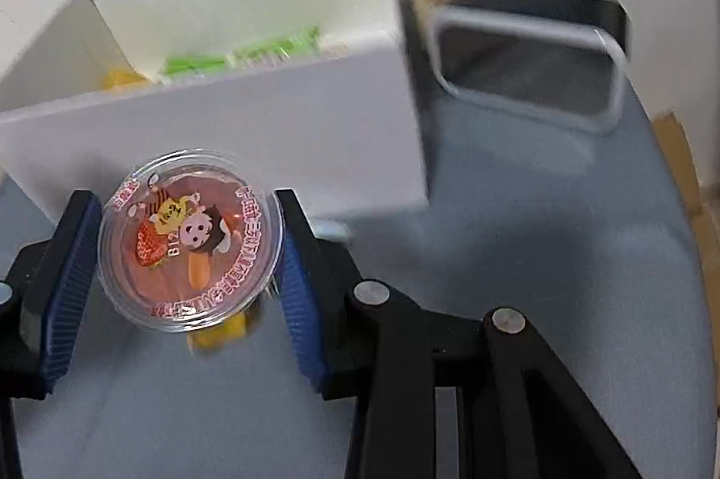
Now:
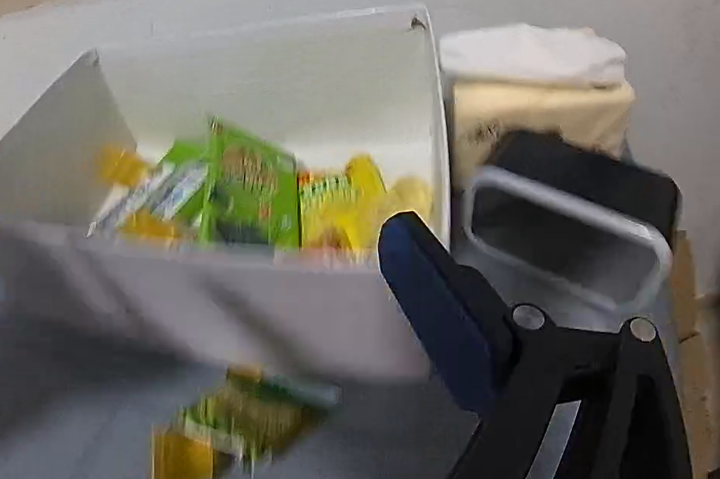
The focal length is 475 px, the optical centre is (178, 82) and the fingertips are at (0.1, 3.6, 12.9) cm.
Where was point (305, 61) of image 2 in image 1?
out of view
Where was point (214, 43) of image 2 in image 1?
out of view
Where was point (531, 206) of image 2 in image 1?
[489, 36]
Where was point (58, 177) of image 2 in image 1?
[67, 88]
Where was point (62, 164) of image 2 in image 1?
[69, 84]
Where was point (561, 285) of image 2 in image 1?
[539, 115]
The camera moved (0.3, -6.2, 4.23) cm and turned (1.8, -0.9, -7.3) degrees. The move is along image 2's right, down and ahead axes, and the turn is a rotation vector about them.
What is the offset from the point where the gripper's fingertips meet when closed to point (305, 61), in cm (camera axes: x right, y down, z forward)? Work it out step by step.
In image 1: out of view, so can't triangulate
Depth ≈ 34.2 cm
Right of the camera ≈ 9.4 cm
Down from the camera ≈ -1.6 cm
From the fingertips = (right, down, depth) − fingertips = (9.4, -1.6, 34.2) − (0.1, 3.6, 12.9) = (9.3, -5.2, 21.3) cm
Would closing now pinch that exact spot? no
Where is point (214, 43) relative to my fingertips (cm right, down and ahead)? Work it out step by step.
In image 1: out of view, so can't triangulate
Depth ≈ 36.5 cm
Right of the camera = (x − centre x) × depth ÷ focal length = (214 − 178) × 36.5 ÷ 475 = 2.8 cm
Down from the camera = (y − centre y) × depth ÷ focal length = (43 − 82) × 36.5 ÷ 475 = -3.0 cm
From the fingertips = (right, down, depth) − fingertips = (2.8, -3.0, 36.5) − (0.1, 3.6, 12.9) = (2.7, -6.6, 23.6) cm
Would closing now pinch that exact spot? no
